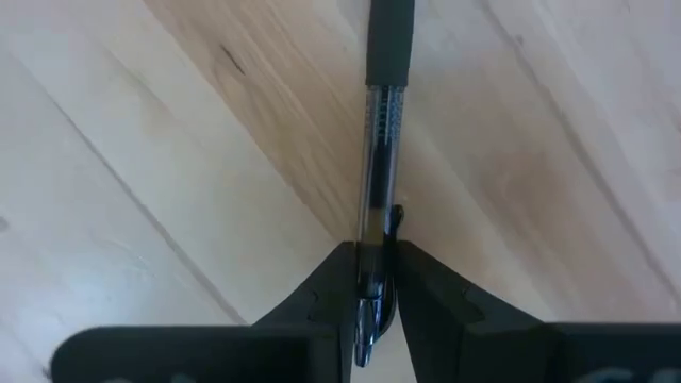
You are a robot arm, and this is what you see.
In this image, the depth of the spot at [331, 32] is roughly 10.0 cm.
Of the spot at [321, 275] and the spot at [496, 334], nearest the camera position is the spot at [496, 334].
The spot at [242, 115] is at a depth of 10.6 cm.
